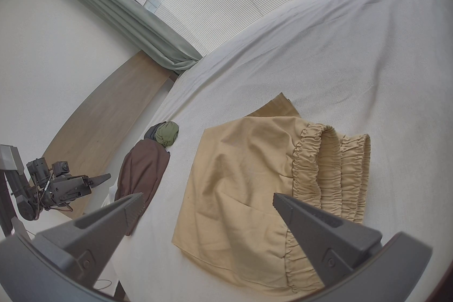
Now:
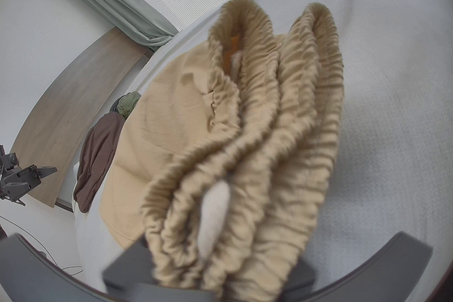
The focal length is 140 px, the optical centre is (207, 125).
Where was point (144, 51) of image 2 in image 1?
[169, 74]
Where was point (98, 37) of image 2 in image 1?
[125, 60]
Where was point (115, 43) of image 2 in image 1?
[142, 66]
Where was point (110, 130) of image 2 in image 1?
[152, 159]
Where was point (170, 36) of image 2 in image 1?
[193, 60]
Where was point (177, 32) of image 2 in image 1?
[200, 57]
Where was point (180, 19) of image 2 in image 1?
[200, 42]
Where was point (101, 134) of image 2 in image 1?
[141, 161]
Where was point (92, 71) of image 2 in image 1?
[121, 93]
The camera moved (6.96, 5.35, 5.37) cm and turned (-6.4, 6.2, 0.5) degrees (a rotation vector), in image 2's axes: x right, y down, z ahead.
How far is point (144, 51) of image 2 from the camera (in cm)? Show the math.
In image 1: (169, 74)
Lens distortion: too large to triangulate
Depth ≈ 116.2 cm
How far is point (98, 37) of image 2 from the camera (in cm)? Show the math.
In image 1: (125, 60)
Lens distortion: too large to triangulate
Depth ≈ 86.7 cm
